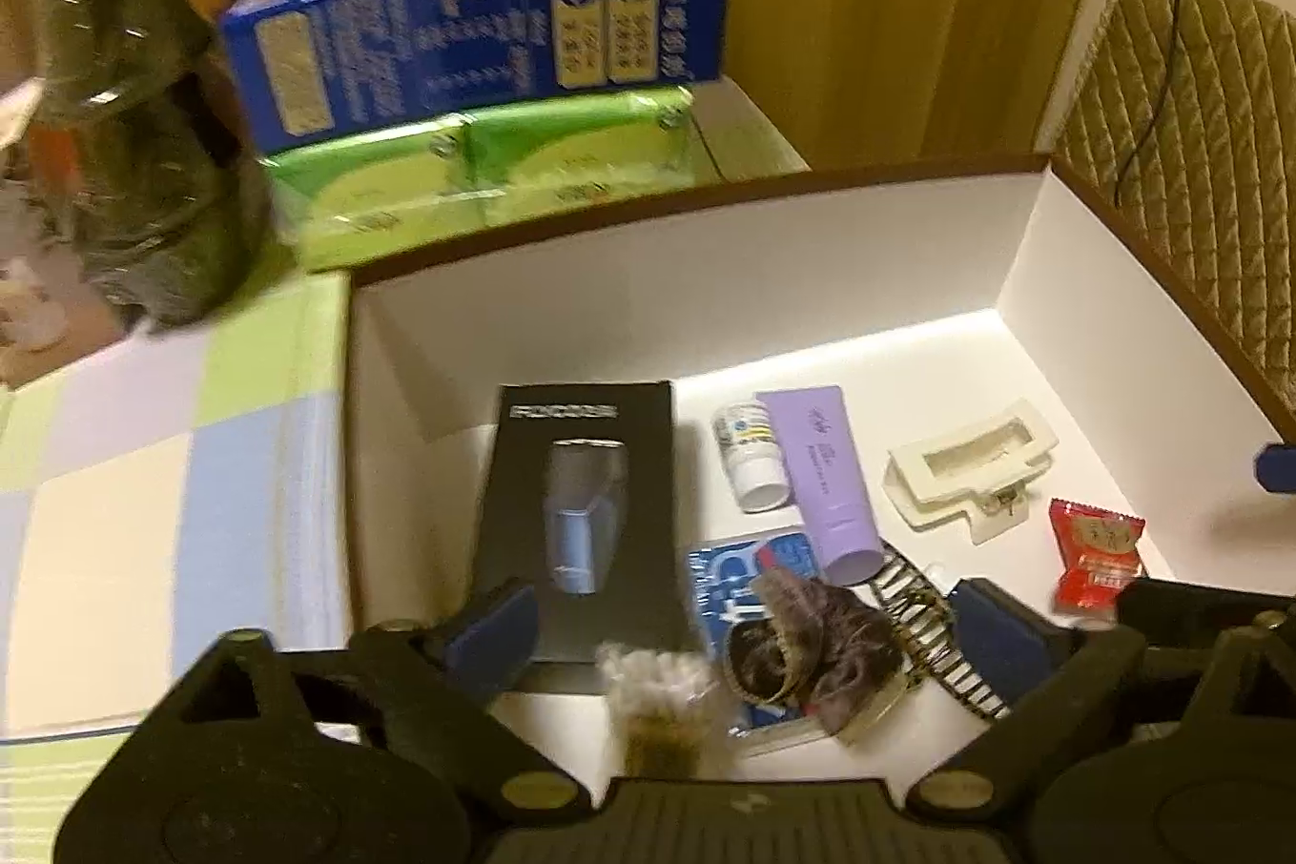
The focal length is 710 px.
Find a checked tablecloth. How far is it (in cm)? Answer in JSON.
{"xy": [144, 496], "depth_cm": 29.2}
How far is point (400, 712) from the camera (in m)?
0.071
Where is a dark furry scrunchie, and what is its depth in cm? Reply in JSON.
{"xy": [828, 654], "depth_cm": 23.7}
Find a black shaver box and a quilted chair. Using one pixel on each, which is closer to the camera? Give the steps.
Black shaver box: at (581, 511), depth ≈ 26.8 cm
Quilted chair: at (1242, 191), depth ≈ 53.6 cm
Compare the depths: 26.8 < 53.6
Closer: black shaver box
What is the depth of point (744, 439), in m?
0.319
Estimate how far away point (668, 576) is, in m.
0.256
